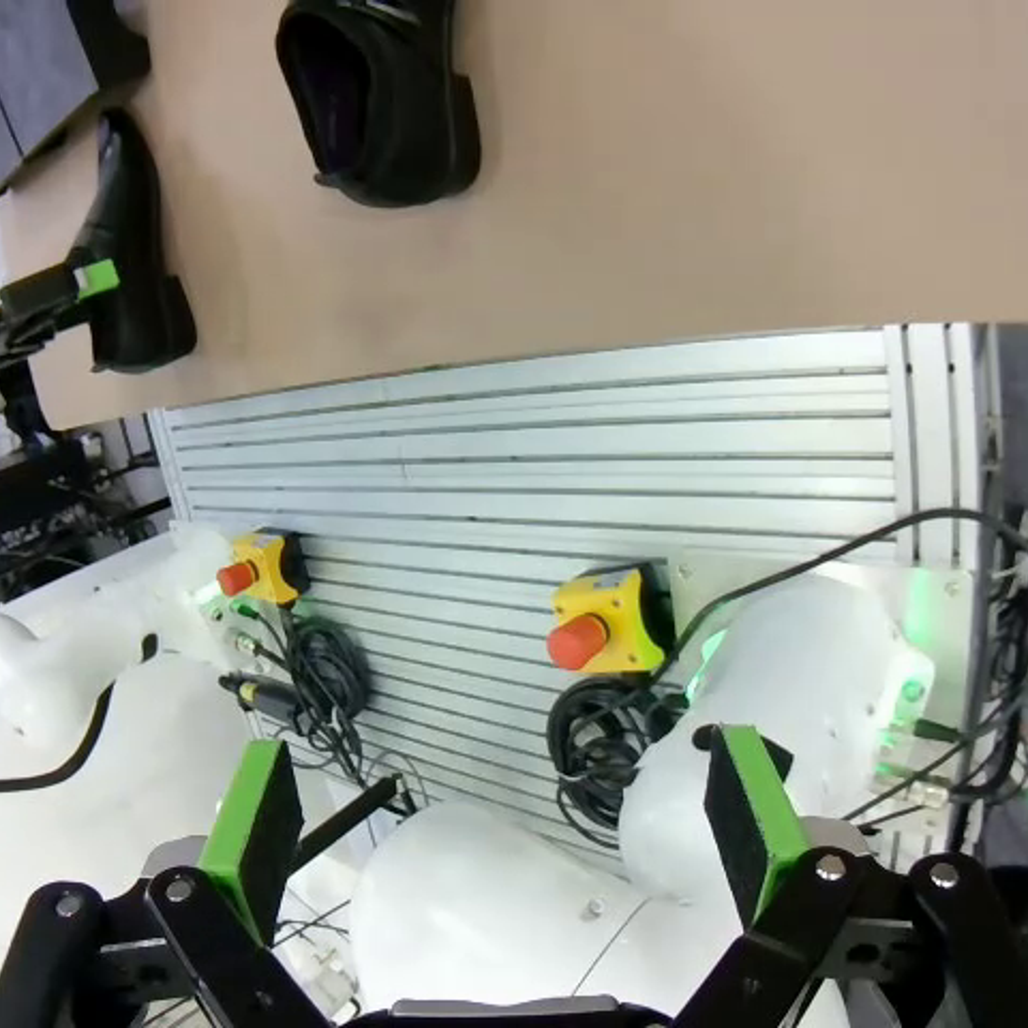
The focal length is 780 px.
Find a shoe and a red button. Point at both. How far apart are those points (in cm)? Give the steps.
Shoe: pixel (388, 112), depth ≈ 37.9 cm
Red button: pixel (572, 643), depth ≈ 59.6 cm
Offset across the image ≈ 33.5 cm
Depth offset = 59.6 − 37.9 = 21.7 cm
Straight-line distance = √(offset across the image² + depth offset²) = √(33.5² + 21.7²) = 39.9 cm
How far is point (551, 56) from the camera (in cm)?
38.6
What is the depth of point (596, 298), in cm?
43.4
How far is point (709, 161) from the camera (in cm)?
36.2
